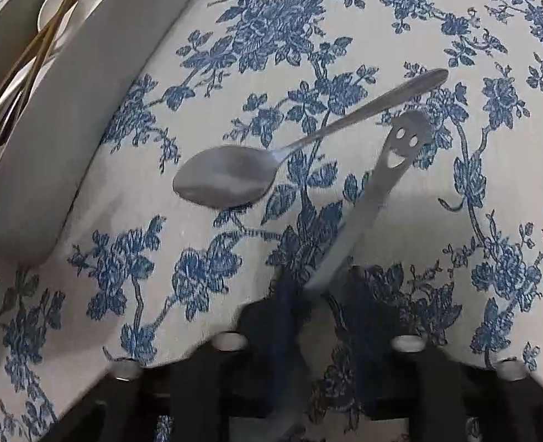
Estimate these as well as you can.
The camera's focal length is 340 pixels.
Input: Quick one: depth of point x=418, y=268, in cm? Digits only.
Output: 12.6
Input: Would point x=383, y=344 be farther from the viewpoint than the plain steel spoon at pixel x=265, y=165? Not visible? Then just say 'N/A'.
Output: No.
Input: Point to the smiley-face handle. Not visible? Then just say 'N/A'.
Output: x=376, y=182
